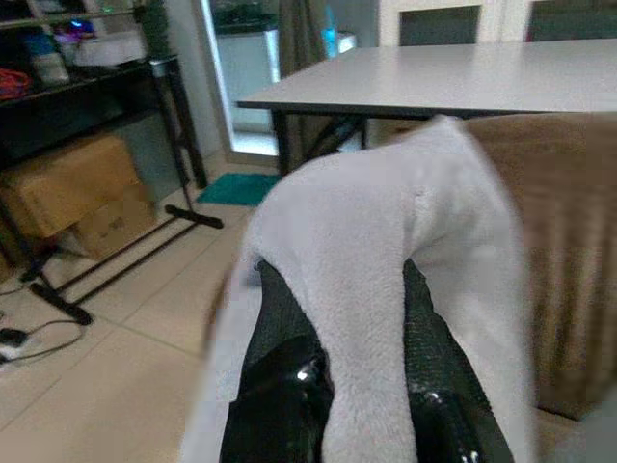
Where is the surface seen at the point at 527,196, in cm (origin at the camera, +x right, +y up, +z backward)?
(26.5, 3.8, -47.2)

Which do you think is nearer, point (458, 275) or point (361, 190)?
point (361, 190)

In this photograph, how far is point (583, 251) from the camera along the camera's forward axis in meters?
0.454

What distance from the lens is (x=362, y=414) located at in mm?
56

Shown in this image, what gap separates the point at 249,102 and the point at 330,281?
2.584 ft

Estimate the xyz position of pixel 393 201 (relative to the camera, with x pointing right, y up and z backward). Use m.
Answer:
(0.017, 0.005, -0.077)

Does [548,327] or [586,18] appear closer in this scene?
[548,327]

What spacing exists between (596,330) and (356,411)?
52.4 centimetres

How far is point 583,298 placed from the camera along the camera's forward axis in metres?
0.457

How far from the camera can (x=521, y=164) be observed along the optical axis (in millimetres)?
481

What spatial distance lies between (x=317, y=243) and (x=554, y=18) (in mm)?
1206

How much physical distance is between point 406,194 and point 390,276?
2.6cm

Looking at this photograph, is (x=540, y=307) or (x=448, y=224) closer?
(x=448, y=224)

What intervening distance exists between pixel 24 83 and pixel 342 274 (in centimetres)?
127.5

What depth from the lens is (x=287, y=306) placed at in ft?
0.209

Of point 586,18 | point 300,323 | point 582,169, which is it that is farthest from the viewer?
point 586,18

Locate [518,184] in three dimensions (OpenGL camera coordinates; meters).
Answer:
(0.256, 0.052, -0.477)

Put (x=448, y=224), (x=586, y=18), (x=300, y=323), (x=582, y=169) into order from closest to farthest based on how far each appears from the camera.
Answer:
(x=300, y=323)
(x=448, y=224)
(x=582, y=169)
(x=586, y=18)

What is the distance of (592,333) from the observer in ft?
1.497

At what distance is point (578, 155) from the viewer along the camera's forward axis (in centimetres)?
46.3

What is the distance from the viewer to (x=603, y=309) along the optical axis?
0.449 metres

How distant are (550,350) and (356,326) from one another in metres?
0.532

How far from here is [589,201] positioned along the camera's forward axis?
1.483ft
